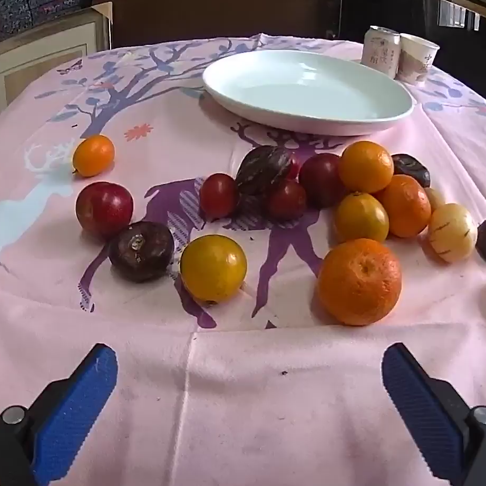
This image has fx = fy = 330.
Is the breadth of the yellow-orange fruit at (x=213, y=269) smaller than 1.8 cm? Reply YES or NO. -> NO
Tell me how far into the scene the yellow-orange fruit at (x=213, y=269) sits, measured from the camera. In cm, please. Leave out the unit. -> 16.7
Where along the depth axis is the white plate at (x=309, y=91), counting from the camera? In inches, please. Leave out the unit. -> 15.0
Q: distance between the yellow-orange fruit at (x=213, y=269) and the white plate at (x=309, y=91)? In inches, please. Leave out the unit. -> 12.8
